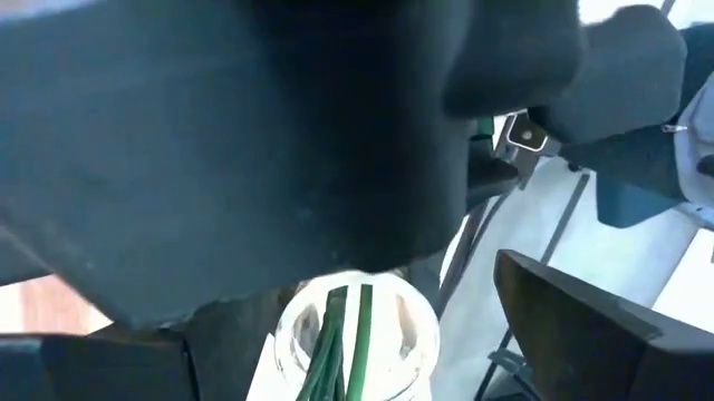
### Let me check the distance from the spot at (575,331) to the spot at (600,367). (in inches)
0.3

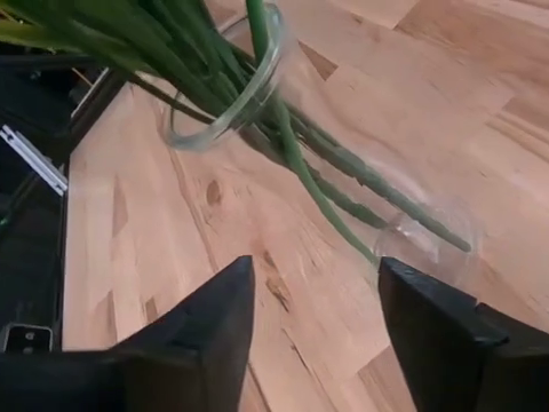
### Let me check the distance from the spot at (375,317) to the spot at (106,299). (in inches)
11.9

